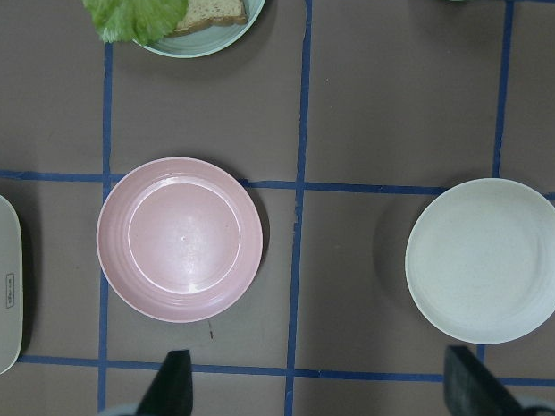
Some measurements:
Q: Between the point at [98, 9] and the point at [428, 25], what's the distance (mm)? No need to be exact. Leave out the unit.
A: 387
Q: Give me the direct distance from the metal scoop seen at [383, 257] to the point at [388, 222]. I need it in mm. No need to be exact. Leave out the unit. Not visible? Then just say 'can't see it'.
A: can't see it
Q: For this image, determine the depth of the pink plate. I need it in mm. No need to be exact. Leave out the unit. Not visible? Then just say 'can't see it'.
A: 525
